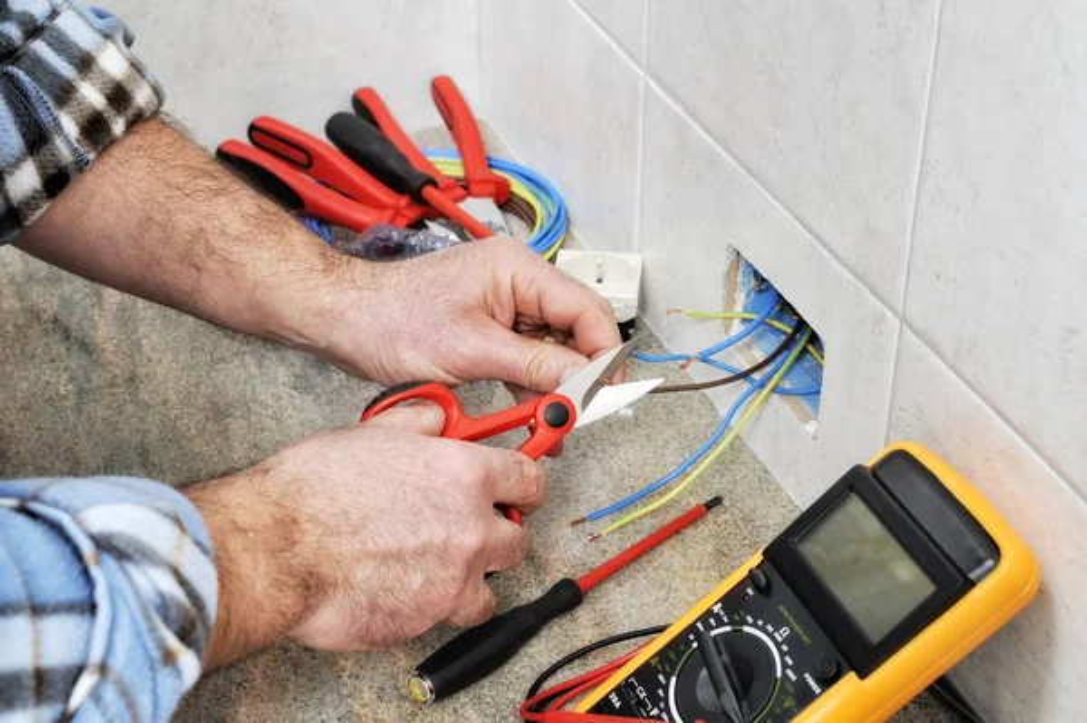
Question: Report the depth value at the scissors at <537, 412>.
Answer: 97.7 centimetres.

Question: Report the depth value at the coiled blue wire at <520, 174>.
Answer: 128.7 centimetres.

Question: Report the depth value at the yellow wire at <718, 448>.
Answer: 108.6 centimetres.

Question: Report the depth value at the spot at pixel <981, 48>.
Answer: 83.7 centimetres.

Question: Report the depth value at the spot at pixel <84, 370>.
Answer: 117.8 centimetres.

